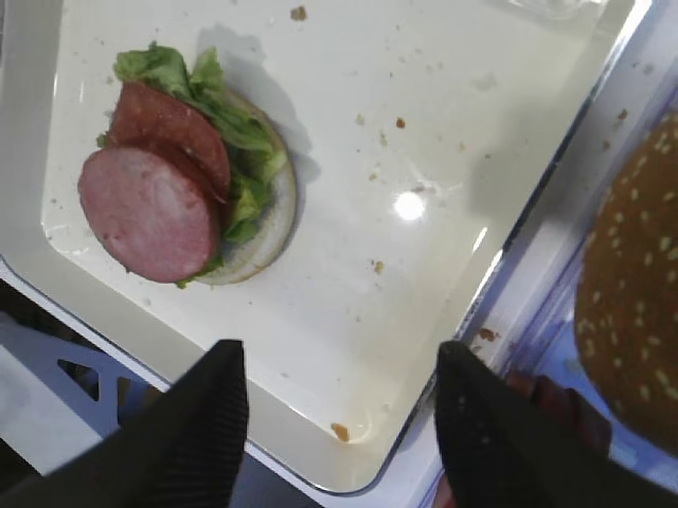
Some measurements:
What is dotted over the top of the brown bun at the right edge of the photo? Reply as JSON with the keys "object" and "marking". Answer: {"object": "brown bun", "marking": "pale seeds"}
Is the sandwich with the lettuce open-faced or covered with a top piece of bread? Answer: Open-faced
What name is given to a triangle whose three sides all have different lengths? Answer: Scalene triangle
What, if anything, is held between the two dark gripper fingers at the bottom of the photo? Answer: Nothing
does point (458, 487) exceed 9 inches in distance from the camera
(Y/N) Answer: N.
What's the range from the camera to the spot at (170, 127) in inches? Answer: 7.9 inches.
